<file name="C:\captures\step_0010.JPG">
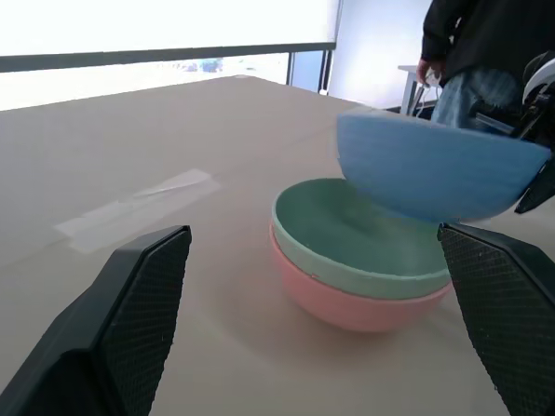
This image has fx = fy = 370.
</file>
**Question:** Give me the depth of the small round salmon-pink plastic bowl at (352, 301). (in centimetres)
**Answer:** Approximately 21.3cm

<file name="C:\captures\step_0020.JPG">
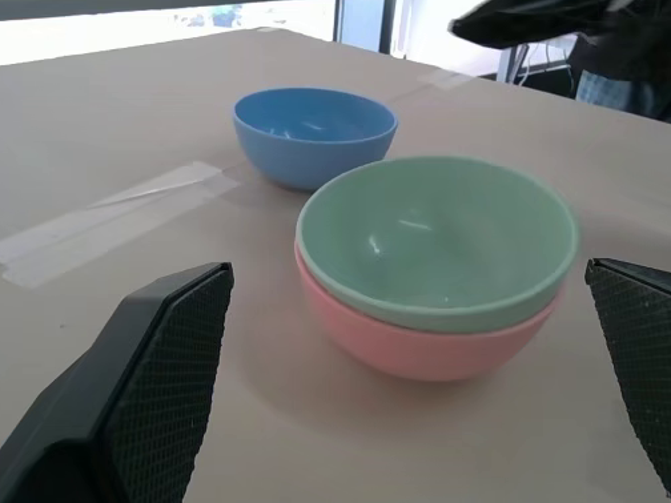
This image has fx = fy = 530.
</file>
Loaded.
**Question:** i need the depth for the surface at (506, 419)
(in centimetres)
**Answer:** Approximately 22.9cm

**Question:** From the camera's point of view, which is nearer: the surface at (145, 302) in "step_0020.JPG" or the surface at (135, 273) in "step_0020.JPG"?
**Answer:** The surface at (145, 302) in "step_0020.JPG"

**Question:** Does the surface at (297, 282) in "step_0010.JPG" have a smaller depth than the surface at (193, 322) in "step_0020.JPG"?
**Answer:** No

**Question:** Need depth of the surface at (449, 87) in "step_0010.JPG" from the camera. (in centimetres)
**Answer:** Approximately 101.7cm

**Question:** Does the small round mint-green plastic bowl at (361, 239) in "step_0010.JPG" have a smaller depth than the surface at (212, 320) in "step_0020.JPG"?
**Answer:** No

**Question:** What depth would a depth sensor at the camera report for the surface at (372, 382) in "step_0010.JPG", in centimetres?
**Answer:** Approximately 21.5cm

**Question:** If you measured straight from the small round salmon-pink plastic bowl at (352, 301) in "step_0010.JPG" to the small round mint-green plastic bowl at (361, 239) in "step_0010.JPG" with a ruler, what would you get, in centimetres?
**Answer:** Approximately 10.0cm

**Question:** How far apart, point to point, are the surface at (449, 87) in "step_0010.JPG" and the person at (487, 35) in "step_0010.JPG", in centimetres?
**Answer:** Approximately 15.1cm

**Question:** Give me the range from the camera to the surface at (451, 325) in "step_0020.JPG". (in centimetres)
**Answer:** Approximately 20.3cm

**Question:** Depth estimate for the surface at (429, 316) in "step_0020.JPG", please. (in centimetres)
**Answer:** Approximately 20.2cm

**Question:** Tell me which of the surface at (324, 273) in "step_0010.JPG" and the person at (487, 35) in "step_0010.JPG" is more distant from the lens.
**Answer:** The person at (487, 35) in "step_0010.JPG"

